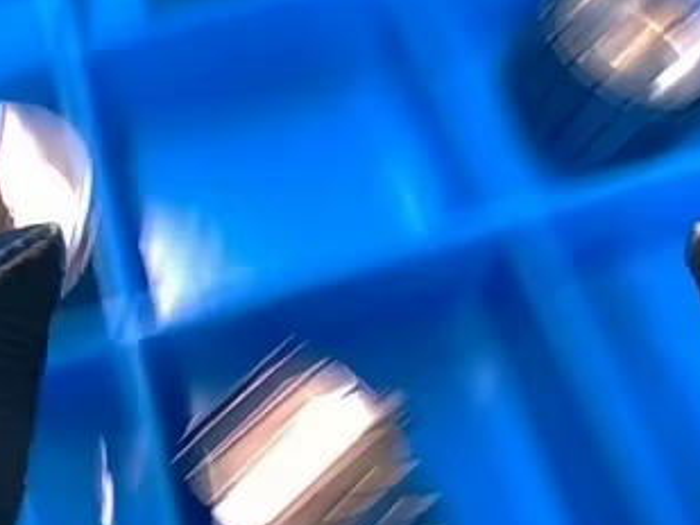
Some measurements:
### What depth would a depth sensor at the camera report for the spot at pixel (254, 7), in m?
0.132 metres

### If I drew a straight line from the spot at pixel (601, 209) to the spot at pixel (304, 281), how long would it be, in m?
0.042 metres

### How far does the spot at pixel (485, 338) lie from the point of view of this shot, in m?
0.136 metres

